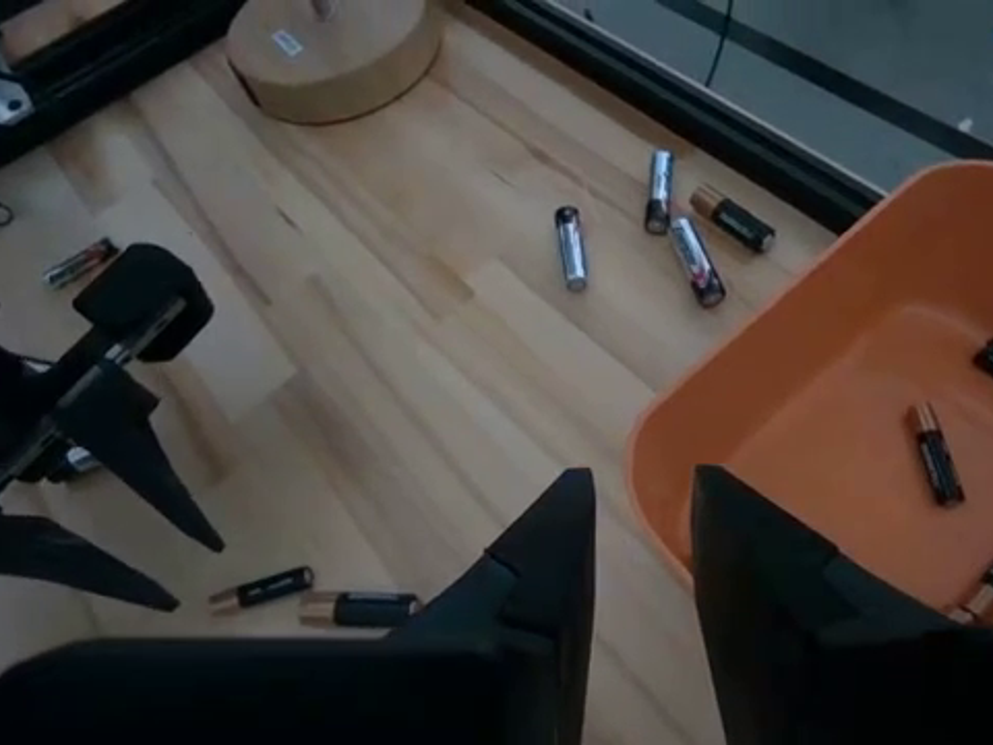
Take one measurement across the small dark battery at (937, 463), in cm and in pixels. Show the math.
True size ~ 4.2 cm
Opposite edges: (919, 407), (952, 505)
Size in the image = sqrt((952 - 919)**2 + (505 - 407)**2) = 103 px
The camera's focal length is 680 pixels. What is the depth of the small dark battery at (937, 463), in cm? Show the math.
Distance from the camera = focal length * true size / size in the image = 680 * 4.2 / 103 = 27.7 cm
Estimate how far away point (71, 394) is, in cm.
25.4
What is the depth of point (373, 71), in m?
0.427
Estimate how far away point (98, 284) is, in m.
0.255
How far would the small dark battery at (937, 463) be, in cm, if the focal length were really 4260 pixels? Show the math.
Distance from the camera = focal length * true size / size in the image = 4260 * 4.2 / 103 = 173.7 cm
